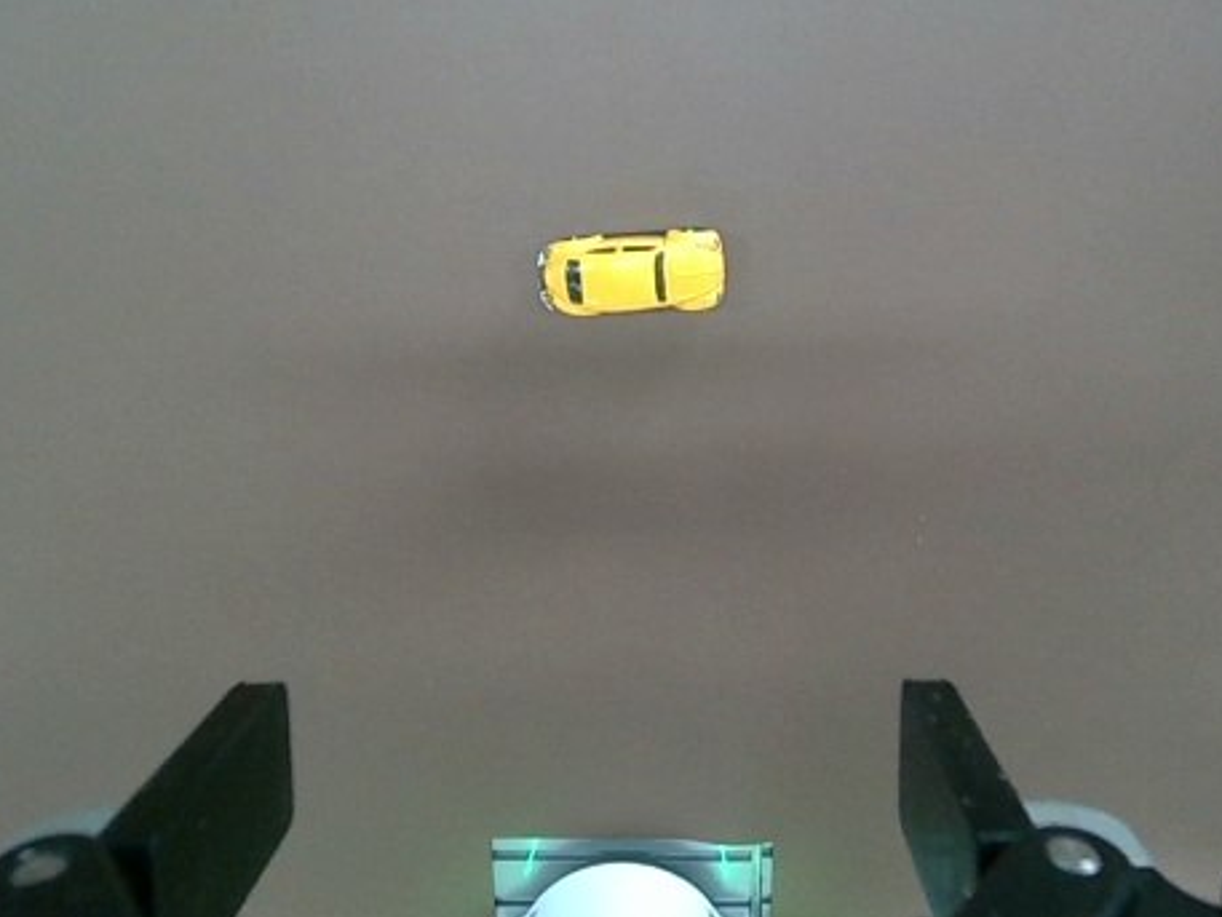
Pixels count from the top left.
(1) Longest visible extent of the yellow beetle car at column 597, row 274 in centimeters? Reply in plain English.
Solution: Roughly 10.6 centimetres.
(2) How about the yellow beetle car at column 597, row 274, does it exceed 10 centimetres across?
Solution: No
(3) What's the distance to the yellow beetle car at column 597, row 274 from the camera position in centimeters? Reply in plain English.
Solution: Approximately 59.7 centimetres.
